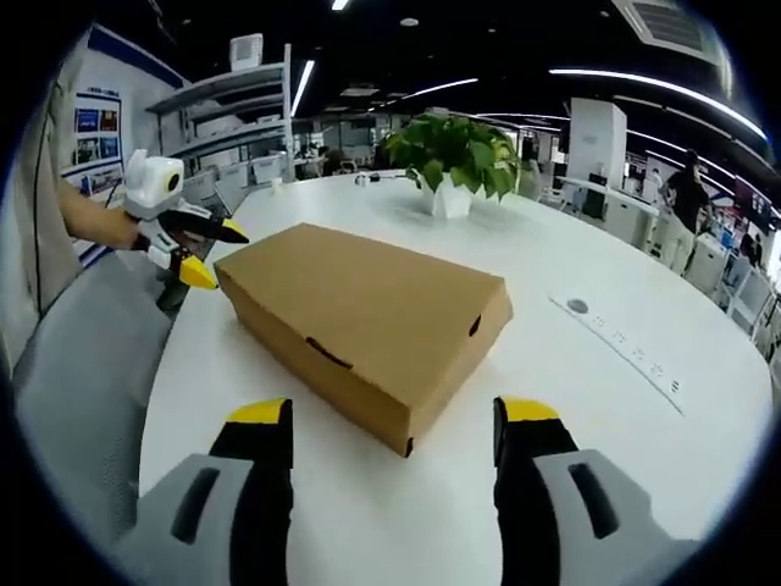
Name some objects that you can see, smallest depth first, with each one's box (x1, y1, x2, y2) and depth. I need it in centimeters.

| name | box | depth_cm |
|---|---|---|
| brown cardboard box | [216, 225, 513, 455] | 16.0 |
| green potted plant | [386, 114, 519, 219] | 54.5 |

